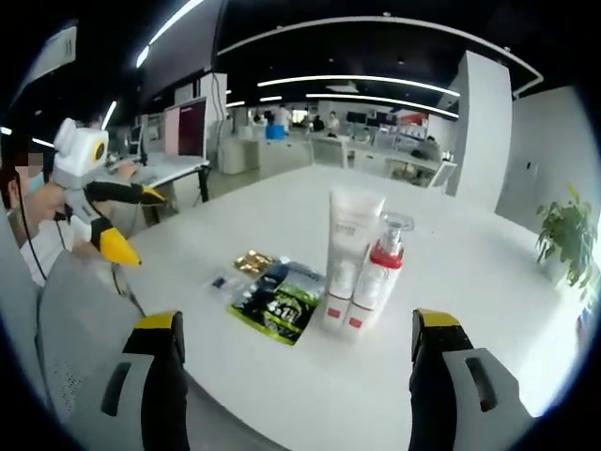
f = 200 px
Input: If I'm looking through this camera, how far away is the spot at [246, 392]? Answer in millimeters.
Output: Approx. 166 mm.
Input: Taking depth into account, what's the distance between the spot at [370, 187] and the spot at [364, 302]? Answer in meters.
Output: Approx. 0.749 m.
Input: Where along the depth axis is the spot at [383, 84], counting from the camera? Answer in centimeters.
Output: Approx. 366.6 cm.
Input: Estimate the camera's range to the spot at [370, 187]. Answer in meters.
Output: Approx. 0.845 m.
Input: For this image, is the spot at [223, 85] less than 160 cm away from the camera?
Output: No.
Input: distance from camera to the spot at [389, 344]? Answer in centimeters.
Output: Approx. 22.3 cm.
